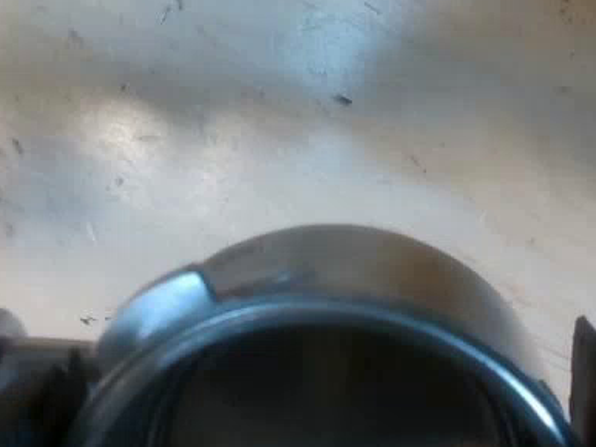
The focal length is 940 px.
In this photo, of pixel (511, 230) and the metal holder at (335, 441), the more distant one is pixel (511, 230).
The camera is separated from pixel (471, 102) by 252 millimeters.
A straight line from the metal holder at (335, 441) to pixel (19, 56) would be 184 millimeters long.
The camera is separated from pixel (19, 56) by 272 millimeters.
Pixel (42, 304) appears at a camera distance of 292 millimeters.
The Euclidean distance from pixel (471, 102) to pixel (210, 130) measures 73 millimeters.
